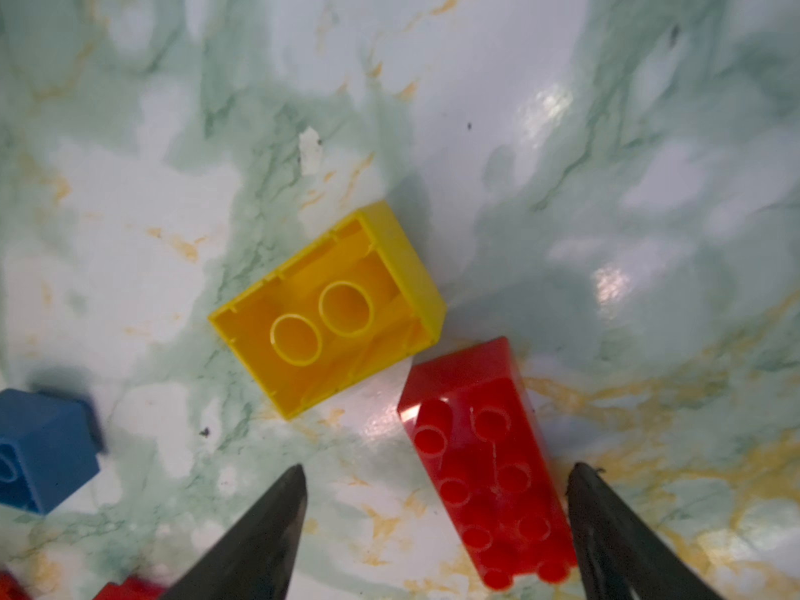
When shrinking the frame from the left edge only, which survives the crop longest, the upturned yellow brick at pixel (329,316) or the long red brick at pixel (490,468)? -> The long red brick
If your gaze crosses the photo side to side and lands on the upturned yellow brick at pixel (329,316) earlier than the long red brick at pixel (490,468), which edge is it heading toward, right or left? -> Right
